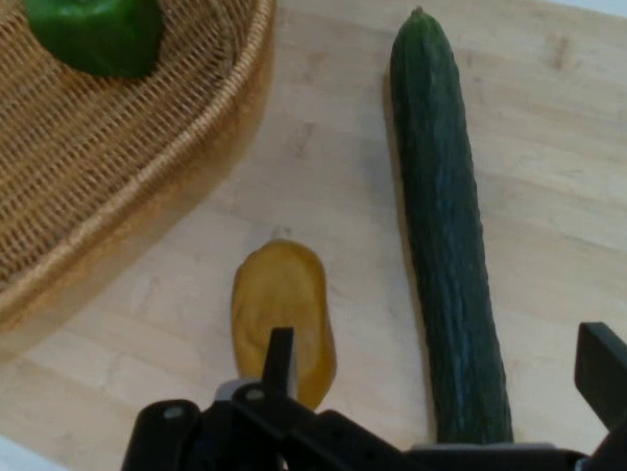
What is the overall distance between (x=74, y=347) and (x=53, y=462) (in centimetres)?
6.5

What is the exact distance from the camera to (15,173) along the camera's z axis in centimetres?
41.3

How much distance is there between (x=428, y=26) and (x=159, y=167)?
183mm

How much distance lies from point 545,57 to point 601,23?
4.1cm

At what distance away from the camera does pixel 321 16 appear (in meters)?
0.43

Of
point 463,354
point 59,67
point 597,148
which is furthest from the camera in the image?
point 59,67

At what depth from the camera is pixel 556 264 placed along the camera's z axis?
0.35 meters

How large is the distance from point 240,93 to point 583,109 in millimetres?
205

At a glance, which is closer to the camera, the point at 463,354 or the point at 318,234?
the point at 463,354

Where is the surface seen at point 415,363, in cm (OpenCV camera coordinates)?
(5.6, 7.1, 34.9)

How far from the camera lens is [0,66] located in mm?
443

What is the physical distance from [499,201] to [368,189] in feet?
0.25

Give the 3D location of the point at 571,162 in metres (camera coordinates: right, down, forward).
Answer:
(0.150, -0.043, 0.370)

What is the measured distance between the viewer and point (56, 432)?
0.37 m

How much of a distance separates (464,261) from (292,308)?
94 millimetres

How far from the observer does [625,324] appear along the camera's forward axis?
0.34 meters

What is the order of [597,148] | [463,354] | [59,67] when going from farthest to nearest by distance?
[59,67] → [597,148] → [463,354]

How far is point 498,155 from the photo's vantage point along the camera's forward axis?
37.8 centimetres

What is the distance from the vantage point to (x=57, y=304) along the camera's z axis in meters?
0.40

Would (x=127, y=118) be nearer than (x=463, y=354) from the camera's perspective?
No

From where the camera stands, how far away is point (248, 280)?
31.9cm

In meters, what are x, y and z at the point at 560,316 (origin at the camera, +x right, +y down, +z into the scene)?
(0.134, 0.044, 0.345)
